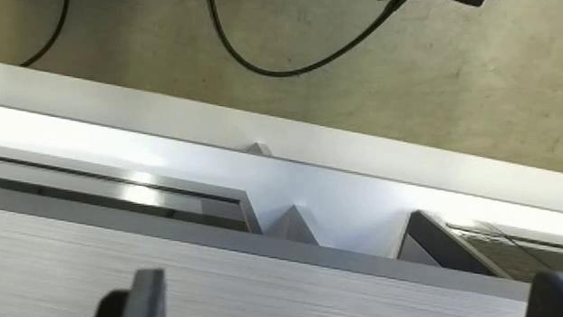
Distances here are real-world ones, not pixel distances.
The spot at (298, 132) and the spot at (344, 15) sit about 0.324 m from each other.
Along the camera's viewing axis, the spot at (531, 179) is 1.232 m out.
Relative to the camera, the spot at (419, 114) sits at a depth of 1.443 m.
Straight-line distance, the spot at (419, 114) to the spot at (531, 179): 0.293 m.
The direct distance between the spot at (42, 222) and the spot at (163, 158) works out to 0.406 m.
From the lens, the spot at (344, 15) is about 1.371 m away.
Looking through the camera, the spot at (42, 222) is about 0.369 m away.
